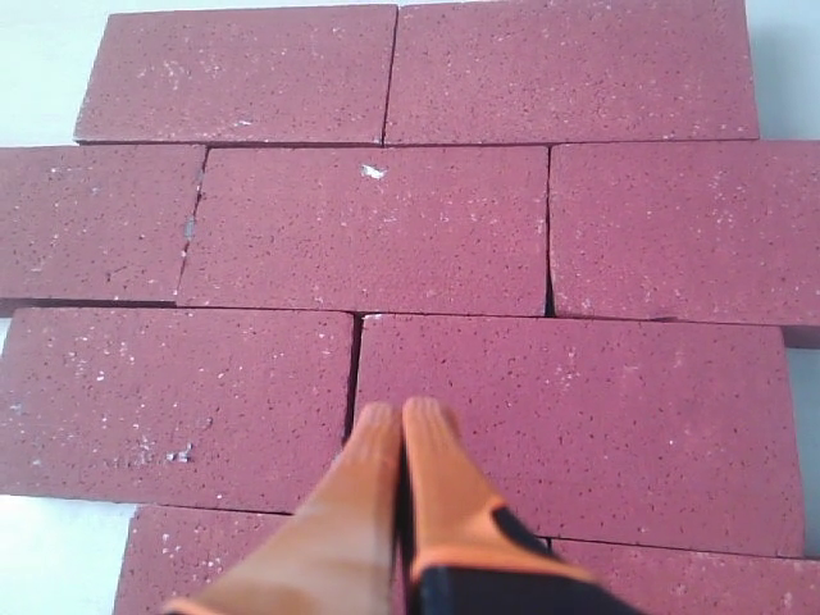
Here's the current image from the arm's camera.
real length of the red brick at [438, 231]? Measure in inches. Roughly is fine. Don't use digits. Nine inches
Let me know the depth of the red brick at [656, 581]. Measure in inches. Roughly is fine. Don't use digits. Thirteen inches
